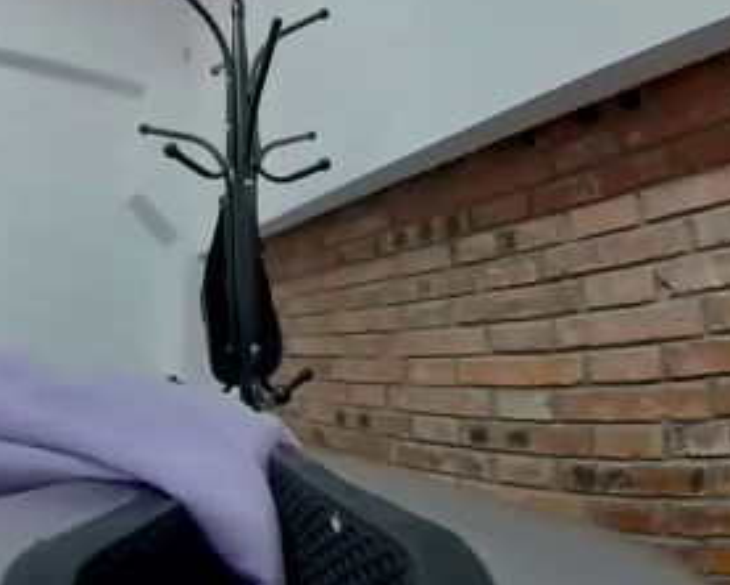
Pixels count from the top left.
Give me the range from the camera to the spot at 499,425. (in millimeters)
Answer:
Close to 726 millimeters.
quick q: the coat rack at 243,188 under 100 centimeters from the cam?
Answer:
yes
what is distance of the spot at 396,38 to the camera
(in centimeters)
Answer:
Close to 72.6 centimeters.
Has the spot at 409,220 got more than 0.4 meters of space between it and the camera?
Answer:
yes
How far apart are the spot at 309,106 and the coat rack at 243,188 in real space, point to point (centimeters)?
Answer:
I'd say 45.9 centimeters.
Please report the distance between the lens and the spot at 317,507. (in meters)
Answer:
0.089 meters from the camera.
